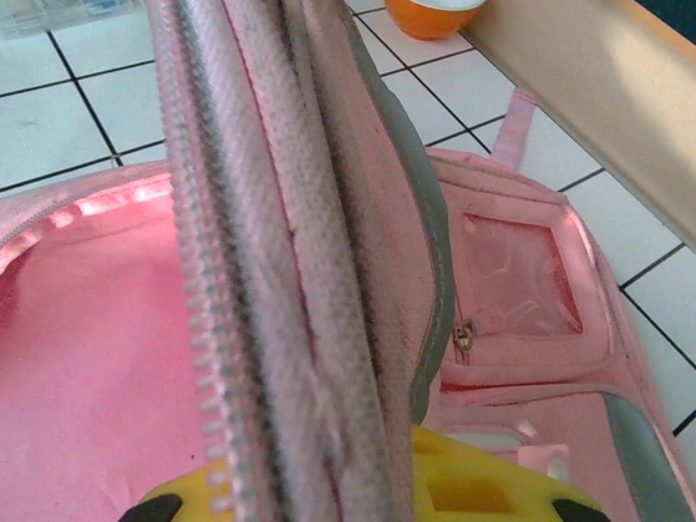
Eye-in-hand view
> Find the depth of the point at [538, 110]. Report lengths in centimeters. Roughly is fine.
That's 51cm.
> Does the point at [238, 430] or the point at [123, 72] sit farther from the camera?
Probably the point at [123, 72].
> Give me the range from the camera to the point at [15, 92]. Report lengths in centimeters. Roughly is fine.
I'd say 41cm.
> Estimate the true distance between the point at [538, 110] and the point at [15, 92]. Report lengths in centimeters. Roughly is fine.
I'd say 49cm.
> How far does the camera sit from the point at [442, 50] (centimeters)? Roughly is fine.
Estimated at 54cm.
> The point at [438, 112] is how far from the camera (centimeters)? Roughly is fine.
Its depth is about 48cm.
